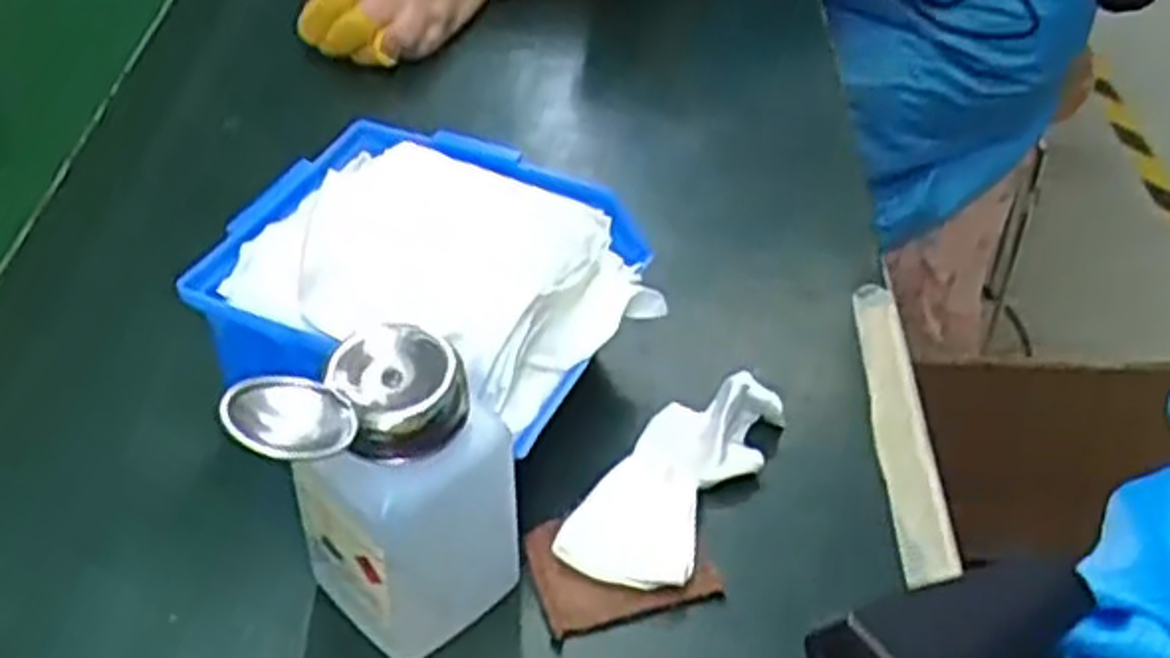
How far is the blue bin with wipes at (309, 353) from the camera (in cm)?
43.2
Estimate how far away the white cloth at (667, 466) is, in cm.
40.5
